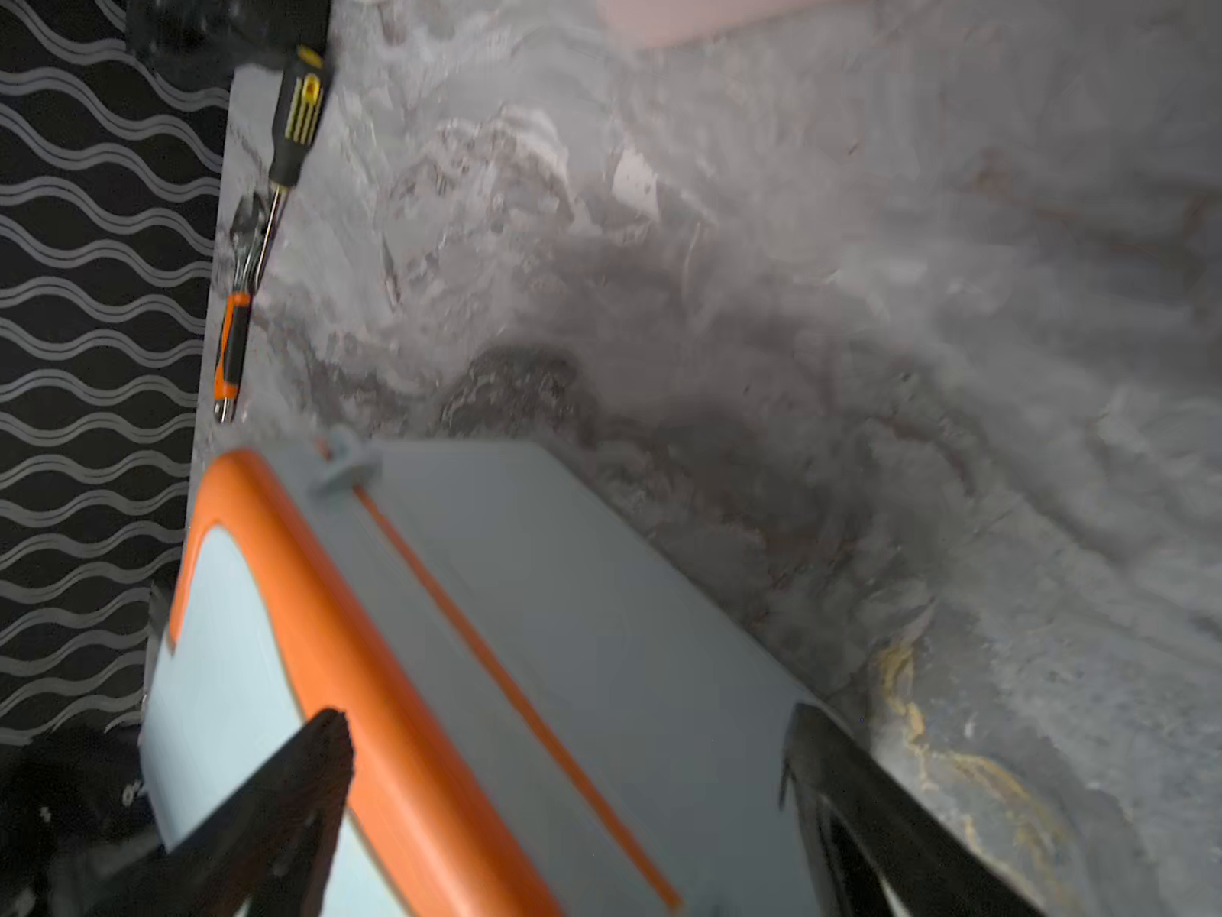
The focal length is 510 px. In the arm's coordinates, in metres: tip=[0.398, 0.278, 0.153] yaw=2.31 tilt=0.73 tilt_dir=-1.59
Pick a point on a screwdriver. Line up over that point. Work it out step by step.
Screwdriver: pixel (303, 81)
Going straight down, the gripper lands at: (761, 585)
Error right in the picture: about -0.308 m
Error up in the picture: about 0.297 m
Picture right, in the arm's axes = (cos(yaw), sin(yaw)) = (cos(2.31), sin(2.31)) = (-0.674, 0.739)
Picture up, in the arm's axes = (-sin(yaw), cos(yaw)) = (-0.739, -0.674)
Move = error right * picture right + error up * picture up = -0.308 * (-0.674, 0.739) + 0.297 * (-0.739, -0.674) = (-0.012, -0.428) m
New position = tip + move = (0.398, 0.278) + (-0.012, -0.428) = (0.386, -0.150) m
Distance to move = sqrt((-0.012)^2 + (-0.428)^2) = 0.428 m
Lined up to begin with (within 0.02 m)? 0.428 >= 0.02, so no
